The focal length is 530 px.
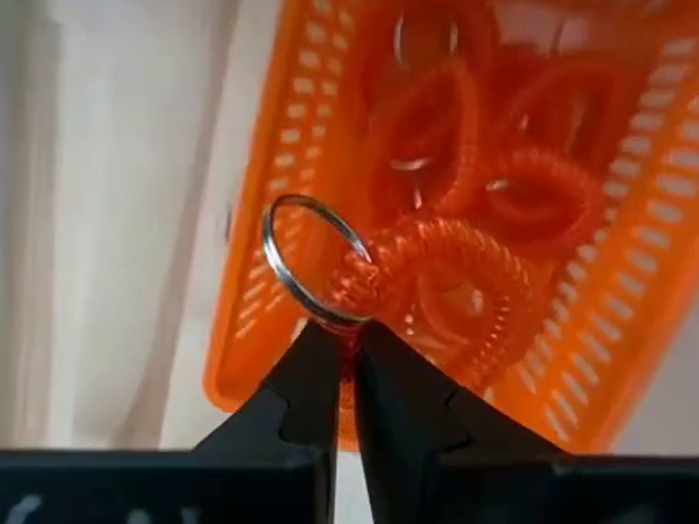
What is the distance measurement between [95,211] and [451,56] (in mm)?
153

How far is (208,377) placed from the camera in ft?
0.537

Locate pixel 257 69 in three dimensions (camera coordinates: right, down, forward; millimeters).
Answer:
(-34, -70, 189)

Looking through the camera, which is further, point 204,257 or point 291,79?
point 204,257

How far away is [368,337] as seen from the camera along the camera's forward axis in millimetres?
96

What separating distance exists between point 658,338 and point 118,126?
0.196 meters

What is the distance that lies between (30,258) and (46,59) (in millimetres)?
87

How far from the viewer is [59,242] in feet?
0.728

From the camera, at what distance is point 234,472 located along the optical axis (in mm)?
34

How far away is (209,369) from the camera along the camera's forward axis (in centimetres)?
16.3

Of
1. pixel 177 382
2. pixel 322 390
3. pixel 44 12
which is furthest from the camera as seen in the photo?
pixel 177 382

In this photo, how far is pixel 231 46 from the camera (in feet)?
0.614

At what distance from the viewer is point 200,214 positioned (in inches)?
8.19

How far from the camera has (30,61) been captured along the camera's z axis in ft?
0.650

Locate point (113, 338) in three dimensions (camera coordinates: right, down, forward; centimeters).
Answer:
(-10.7, 3.5, 23.1)

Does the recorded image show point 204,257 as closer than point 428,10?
No

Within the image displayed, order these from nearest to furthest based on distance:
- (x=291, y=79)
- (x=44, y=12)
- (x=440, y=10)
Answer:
(x=291, y=79), (x=440, y=10), (x=44, y=12)

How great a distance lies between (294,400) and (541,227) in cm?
12.6

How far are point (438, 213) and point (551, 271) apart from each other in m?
0.041

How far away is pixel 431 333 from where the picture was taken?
0.181 meters

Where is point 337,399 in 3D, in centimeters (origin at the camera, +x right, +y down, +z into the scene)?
(-0.2, 1.9, 7.2)

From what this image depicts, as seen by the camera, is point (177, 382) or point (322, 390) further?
point (177, 382)
